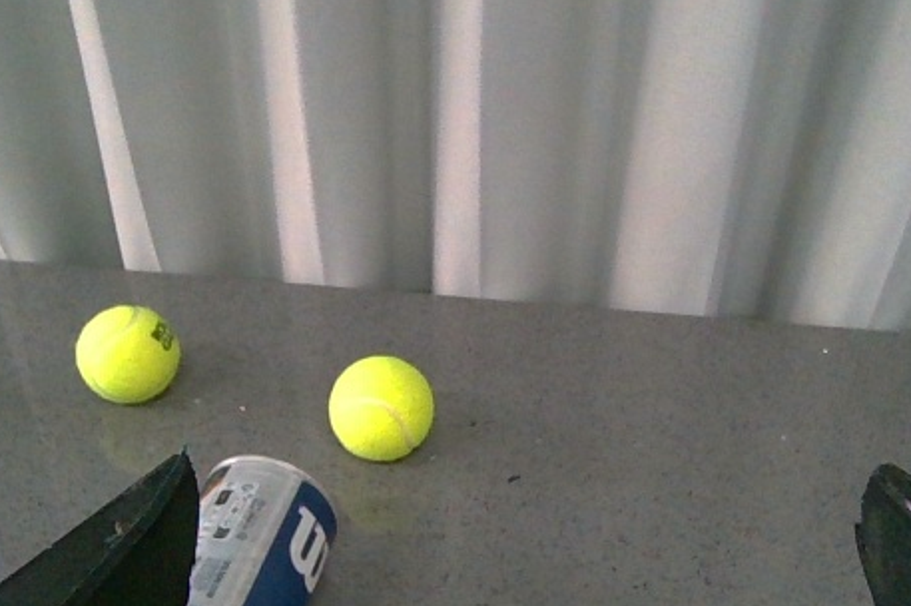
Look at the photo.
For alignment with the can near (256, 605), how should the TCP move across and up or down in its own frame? 95 millimetres left, 221 millimetres down
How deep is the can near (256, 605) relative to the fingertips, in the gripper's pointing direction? approx. 161 millimetres
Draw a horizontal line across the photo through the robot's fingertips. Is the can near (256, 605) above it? no
